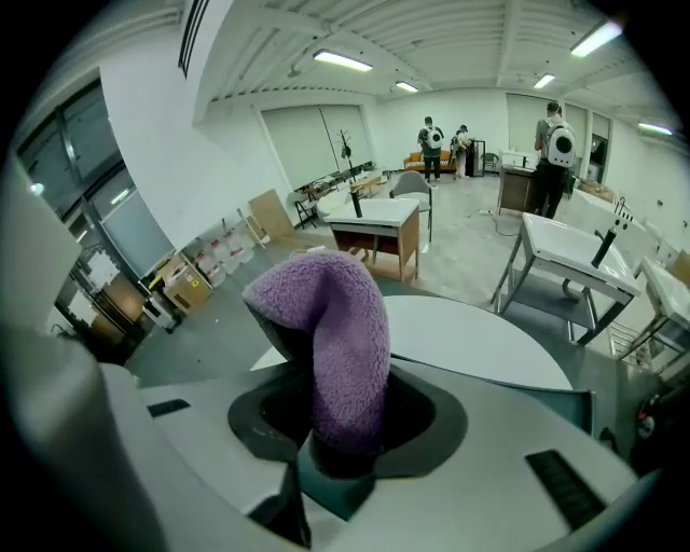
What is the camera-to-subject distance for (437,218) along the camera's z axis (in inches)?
89.82

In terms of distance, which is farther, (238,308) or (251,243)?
(251,243)

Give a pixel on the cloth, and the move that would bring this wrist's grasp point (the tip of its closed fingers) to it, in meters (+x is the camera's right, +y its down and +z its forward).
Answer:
(343,336), offset (0.004, -0.023, -0.028)

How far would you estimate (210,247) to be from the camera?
74.47 inches

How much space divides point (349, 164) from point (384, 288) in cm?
404.2

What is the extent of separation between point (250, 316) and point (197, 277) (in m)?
1.251

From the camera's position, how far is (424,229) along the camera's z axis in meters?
2.152

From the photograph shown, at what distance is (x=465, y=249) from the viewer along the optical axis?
1643 millimetres

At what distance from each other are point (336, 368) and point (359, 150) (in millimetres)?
5540

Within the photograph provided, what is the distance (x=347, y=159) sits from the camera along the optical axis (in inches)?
143.12

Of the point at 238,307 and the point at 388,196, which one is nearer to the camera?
the point at 238,307

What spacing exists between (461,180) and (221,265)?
5.485m

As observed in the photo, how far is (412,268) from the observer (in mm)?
1459

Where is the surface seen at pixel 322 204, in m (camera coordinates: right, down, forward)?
(-0.520, -1.443, 3.027)

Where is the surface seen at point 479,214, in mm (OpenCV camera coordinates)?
(2054, -1002, 2070)

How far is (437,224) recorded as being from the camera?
2.153 metres

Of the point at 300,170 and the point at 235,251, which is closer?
the point at 235,251

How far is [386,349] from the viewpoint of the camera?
79 mm
